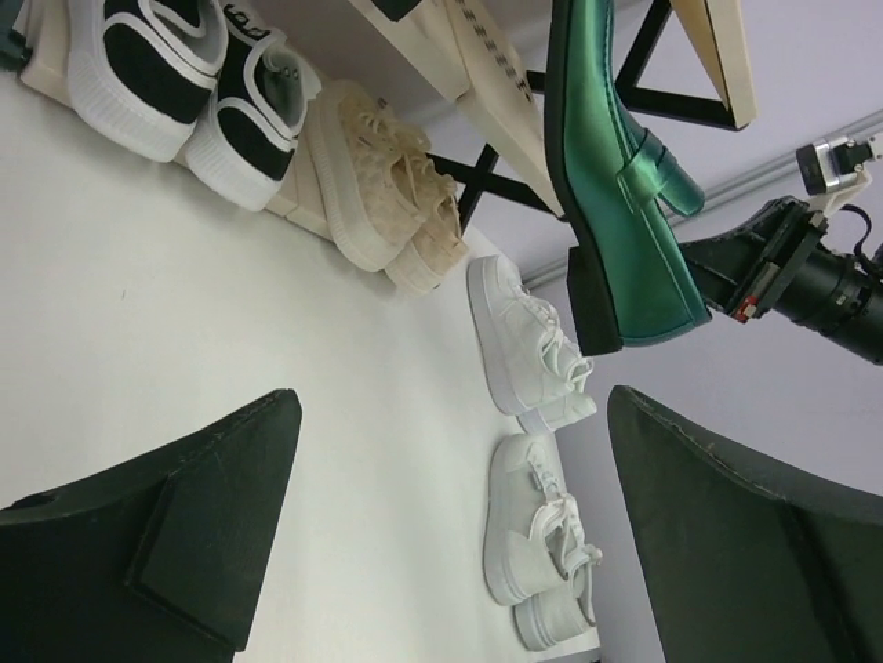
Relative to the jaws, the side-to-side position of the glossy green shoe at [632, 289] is 5.4 inches to the right.
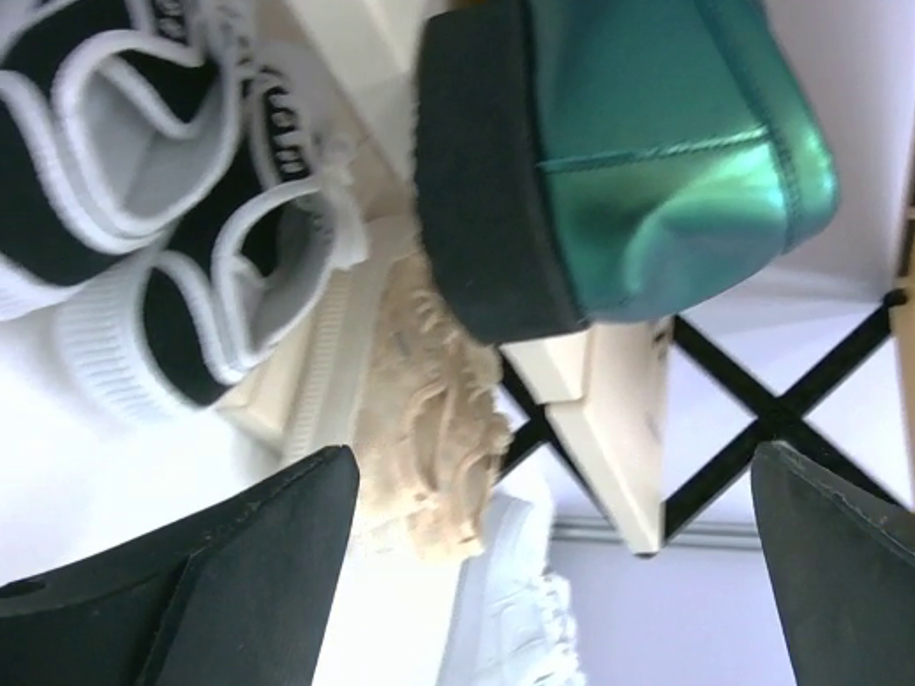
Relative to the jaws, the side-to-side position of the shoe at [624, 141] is 0.7 inches to the right.
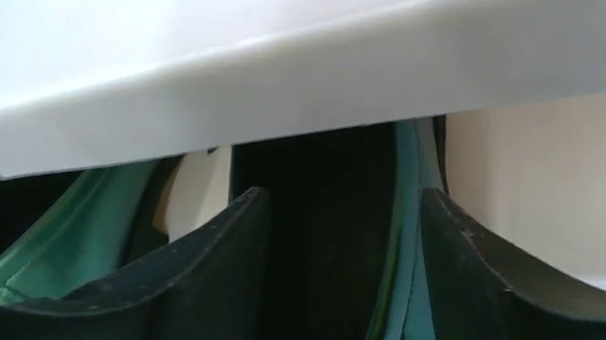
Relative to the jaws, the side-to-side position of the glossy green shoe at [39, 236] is 5.7 inches to the left.
